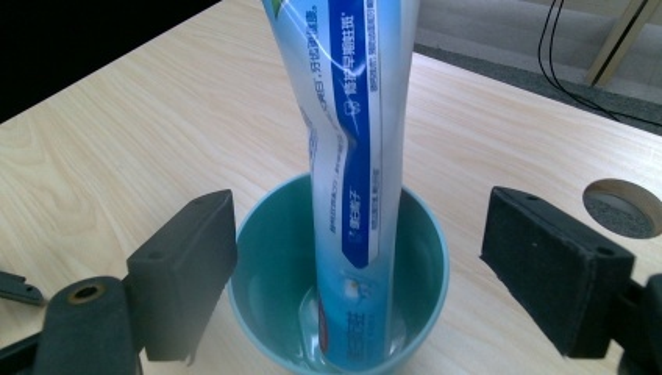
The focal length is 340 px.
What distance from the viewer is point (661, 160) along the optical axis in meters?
0.254

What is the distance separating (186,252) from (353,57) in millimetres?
69

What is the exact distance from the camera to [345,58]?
0.099 m

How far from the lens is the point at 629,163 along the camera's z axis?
257 millimetres

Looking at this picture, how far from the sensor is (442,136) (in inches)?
11.67

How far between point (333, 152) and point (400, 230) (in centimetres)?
7.1

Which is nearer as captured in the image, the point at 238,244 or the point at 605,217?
the point at 238,244

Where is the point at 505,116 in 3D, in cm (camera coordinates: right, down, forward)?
(15.5, -6.3, 30.1)

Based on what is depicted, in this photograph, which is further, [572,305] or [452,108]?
[452,108]

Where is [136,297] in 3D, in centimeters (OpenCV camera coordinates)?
(-3.7, 2.1, 6.5)

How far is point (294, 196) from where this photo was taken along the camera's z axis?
0.166 meters

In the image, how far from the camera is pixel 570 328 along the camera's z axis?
0.225 ft

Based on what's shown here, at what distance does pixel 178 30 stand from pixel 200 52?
0.262 feet

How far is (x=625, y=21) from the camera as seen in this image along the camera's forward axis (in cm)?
104.6

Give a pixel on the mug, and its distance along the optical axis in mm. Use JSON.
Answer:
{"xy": [425, 258], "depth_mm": 152}

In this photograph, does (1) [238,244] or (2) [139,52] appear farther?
(2) [139,52]

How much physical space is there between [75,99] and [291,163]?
0.995 feet

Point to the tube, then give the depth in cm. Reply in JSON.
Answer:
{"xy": [359, 157], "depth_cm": 11.1}

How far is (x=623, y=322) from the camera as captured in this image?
0.063 meters
